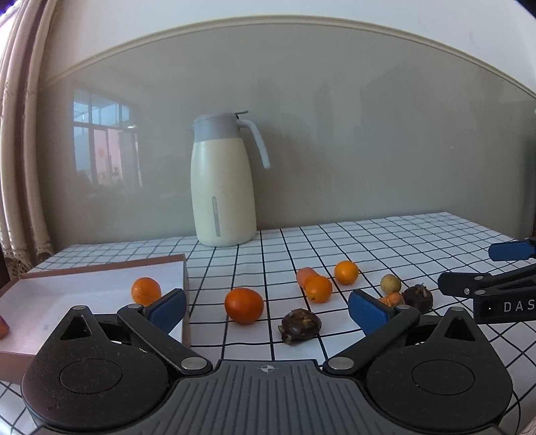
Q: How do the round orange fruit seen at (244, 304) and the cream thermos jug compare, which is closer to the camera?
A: Of the cream thermos jug and the round orange fruit seen at (244, 304), the one nearer the lens is the round orange fruit.
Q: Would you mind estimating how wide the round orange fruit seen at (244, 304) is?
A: From the image, the width of the round orange fruit seen at (244, 304) is estimated at 4.2 cm.
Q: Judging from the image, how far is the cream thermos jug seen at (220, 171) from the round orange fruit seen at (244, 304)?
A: Measured in 3D, the distance from the cream thermos jug seen at (220, 171) to the round orange fruit seen at (244, 304) is 30.1 cm.
